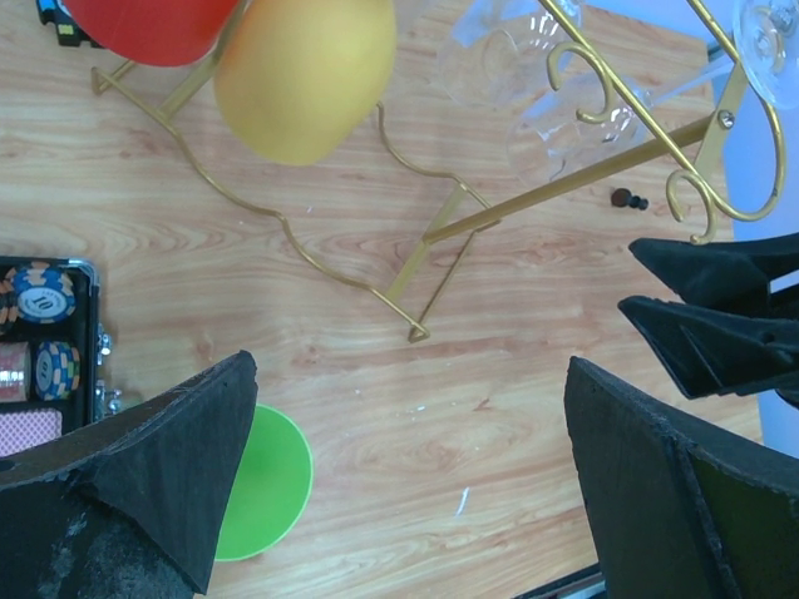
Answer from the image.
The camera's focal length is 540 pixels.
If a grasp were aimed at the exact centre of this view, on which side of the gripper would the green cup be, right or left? left
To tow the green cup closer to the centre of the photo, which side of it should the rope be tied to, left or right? right
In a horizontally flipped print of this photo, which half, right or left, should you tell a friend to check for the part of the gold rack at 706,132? left
